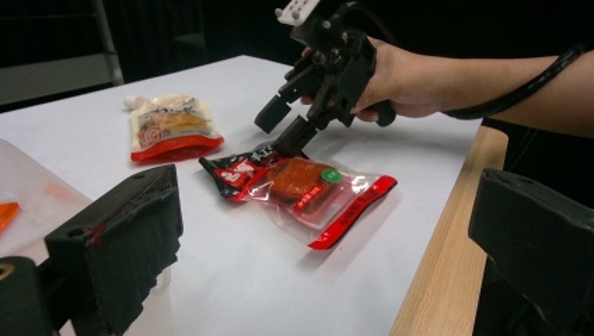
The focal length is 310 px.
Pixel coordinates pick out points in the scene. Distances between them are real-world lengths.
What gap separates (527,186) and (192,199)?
0.768 ft

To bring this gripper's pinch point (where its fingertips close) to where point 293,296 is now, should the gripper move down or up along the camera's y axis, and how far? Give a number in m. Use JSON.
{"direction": "down", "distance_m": 0.070}

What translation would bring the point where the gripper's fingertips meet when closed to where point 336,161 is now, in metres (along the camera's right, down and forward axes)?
(0.033, -0.015, 0.209)

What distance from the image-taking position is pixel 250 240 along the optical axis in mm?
222

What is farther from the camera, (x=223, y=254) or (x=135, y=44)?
(x=135, y=44)

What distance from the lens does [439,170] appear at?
318mm

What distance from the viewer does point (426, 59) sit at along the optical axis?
301mm

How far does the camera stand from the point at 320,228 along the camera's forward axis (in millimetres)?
225

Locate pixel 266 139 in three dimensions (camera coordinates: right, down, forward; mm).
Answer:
(-35, -34, 357)

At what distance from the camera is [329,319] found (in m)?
0.173

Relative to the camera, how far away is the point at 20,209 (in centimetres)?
23.5

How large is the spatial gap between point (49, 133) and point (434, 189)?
0.421 metres

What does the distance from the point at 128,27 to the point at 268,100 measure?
2.078 metres

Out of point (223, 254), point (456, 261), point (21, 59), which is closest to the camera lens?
point (223, 254)

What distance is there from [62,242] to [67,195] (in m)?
0.161

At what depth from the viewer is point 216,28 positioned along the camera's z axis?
145.9 centimetres

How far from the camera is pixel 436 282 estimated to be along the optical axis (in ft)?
0.719

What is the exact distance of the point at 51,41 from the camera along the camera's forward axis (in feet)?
5.386

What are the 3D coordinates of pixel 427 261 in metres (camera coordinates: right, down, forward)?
(0.102, 0.072, 0.236)

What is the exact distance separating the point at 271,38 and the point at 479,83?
124.9cm

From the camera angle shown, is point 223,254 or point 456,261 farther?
point 456,261

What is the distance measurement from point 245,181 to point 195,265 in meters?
0.086

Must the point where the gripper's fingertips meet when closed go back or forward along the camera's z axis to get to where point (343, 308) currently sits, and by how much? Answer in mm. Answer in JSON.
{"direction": "forward", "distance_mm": 66}

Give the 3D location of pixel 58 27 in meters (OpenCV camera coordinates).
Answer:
(-1.301, -0.770, 1.643)

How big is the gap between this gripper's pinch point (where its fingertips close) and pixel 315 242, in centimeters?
10.1

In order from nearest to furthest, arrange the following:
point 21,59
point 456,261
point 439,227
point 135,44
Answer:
point 456,261 < point 439,227 < point 21,59 < point 135,44

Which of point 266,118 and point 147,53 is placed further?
point 147,53
